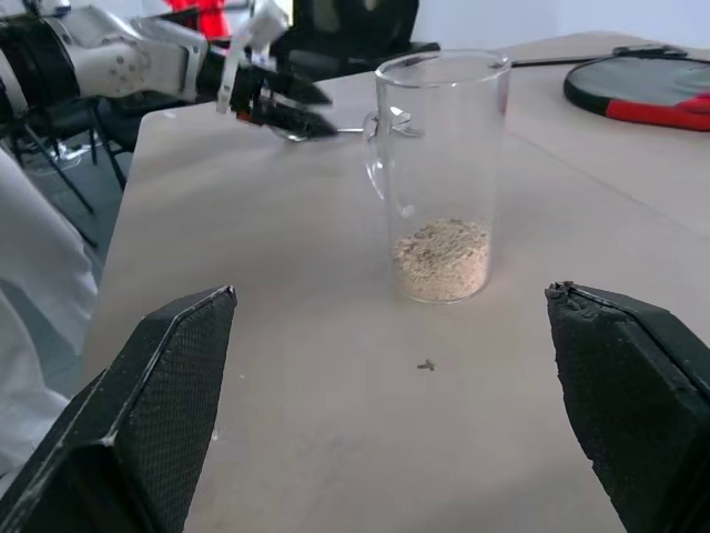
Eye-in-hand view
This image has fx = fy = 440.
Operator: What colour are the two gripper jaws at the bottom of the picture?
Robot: The two gripper jaws are black.
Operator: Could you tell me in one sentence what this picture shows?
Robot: A clear glass mug holding some beige flaky material stands on a pale table, with black gripper jaws in the foreground and a robotic arm at the upper left.
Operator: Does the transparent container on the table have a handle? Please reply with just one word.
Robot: Yes
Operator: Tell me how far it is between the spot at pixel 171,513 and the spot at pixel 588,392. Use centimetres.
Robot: Approximately 7.4 cm
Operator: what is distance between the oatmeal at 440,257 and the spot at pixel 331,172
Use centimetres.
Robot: Approximately 18.4 cm
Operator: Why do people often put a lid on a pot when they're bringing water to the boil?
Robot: A lid traps heat and steam, so the water boils faster.
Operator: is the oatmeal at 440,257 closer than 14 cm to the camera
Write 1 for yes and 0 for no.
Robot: 0
